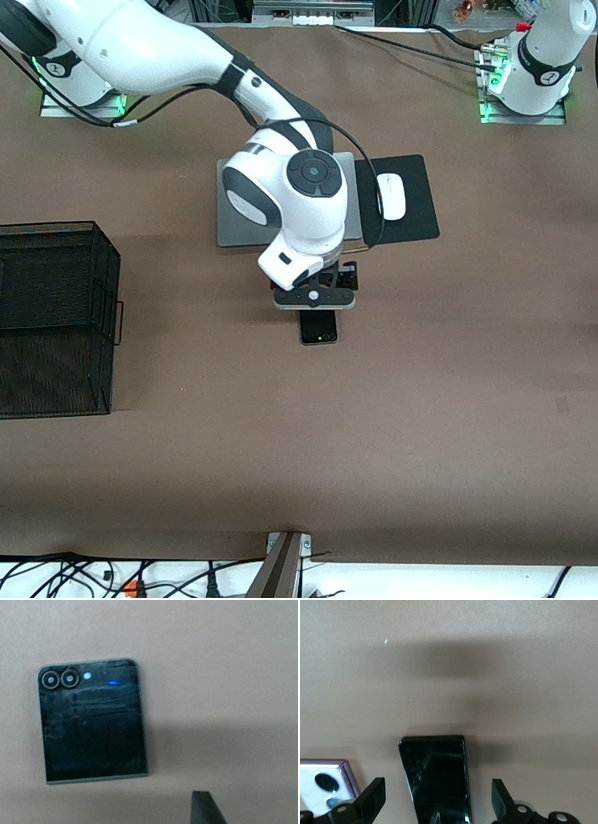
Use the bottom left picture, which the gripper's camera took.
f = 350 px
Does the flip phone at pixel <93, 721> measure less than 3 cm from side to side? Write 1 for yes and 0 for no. 0
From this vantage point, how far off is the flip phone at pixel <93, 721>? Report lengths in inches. 9.5 in or so.
